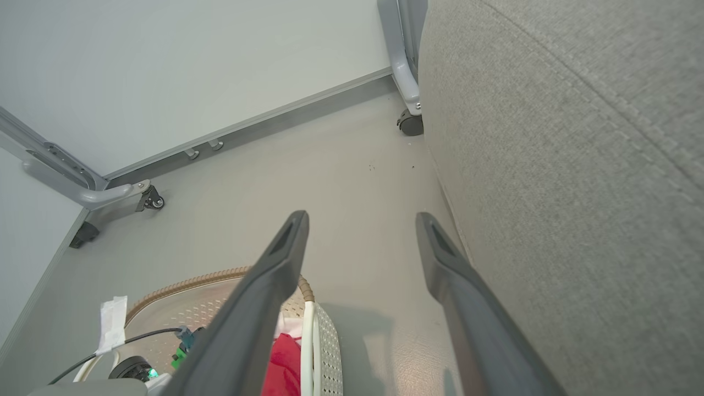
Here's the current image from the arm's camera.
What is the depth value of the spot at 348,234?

50.2 cm

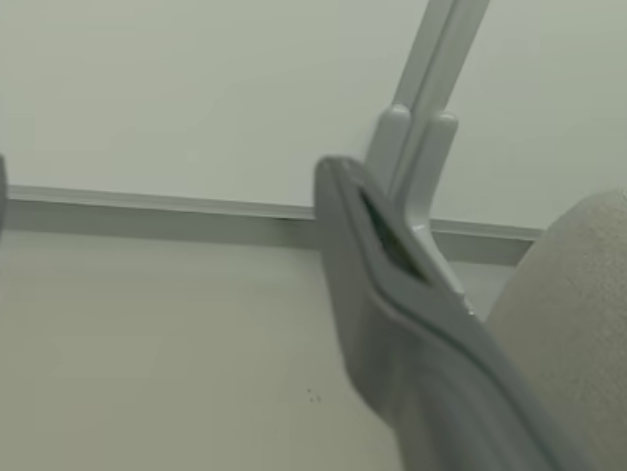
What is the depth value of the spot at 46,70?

79.4 cm

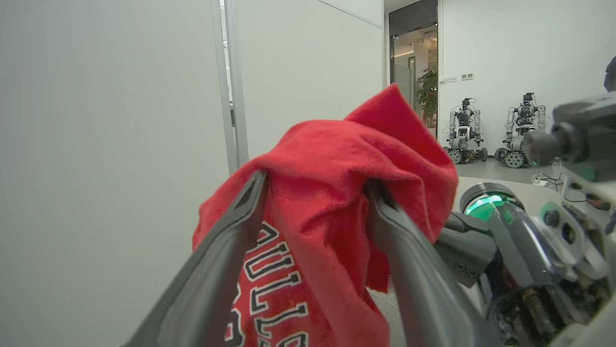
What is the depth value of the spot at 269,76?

91.6 cm

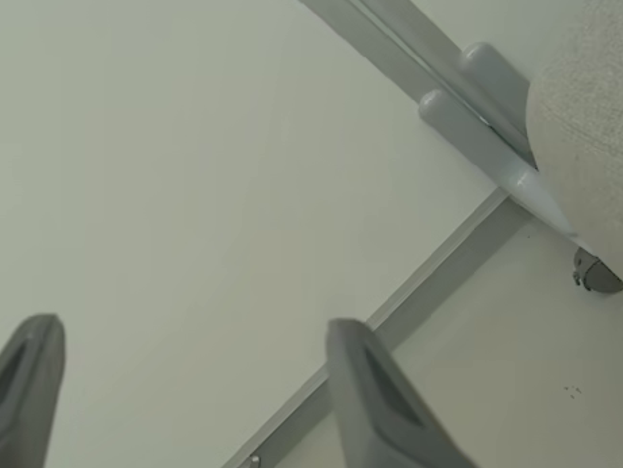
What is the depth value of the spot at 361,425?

9.3 cm

